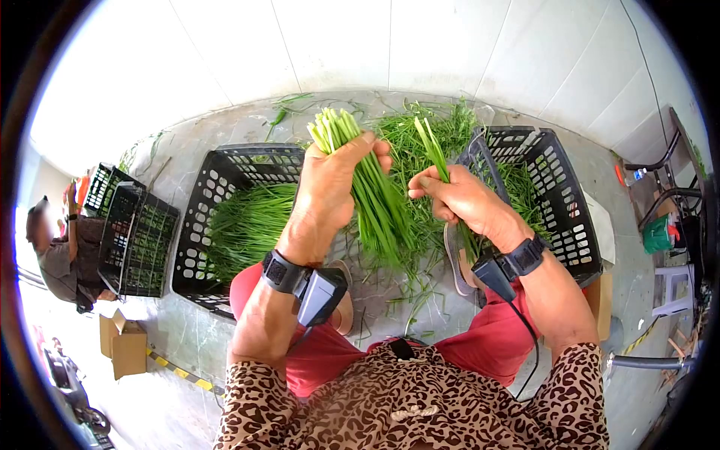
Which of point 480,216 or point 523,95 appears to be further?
point 523,95

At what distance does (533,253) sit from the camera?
213mm

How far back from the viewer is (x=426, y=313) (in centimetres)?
65.9

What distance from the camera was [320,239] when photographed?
0.229 m

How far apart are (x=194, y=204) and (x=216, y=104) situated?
75.3 centimetres

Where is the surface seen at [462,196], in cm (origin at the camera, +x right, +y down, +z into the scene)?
(10.6, -4.1, 24.3)

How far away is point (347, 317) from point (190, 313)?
0.653m

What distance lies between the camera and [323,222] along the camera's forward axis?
22.0 centimetres

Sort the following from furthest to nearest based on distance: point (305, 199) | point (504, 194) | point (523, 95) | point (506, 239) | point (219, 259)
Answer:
point (523, 95), point (219, 259), point (504, 194), point (506, 239), point (305, 199)

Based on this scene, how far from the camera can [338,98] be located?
86.9cm

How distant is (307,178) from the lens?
21.2 cm

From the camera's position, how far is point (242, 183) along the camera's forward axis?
713 mm

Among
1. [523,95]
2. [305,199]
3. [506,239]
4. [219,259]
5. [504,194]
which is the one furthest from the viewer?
[523,95]

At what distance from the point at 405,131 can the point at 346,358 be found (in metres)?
0.738

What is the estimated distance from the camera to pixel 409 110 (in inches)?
33.30

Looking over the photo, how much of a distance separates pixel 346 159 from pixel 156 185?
4.054 ft

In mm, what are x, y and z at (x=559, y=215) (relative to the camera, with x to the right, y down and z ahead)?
(624, -52, 562)

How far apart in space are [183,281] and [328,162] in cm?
61.3

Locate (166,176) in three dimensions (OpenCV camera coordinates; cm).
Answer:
(-102.0, -27.9, 80.2)

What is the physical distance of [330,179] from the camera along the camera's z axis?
0.203m

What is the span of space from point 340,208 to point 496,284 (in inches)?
8.26

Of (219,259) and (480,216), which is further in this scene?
(219,259)

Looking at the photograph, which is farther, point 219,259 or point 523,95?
point 523,95
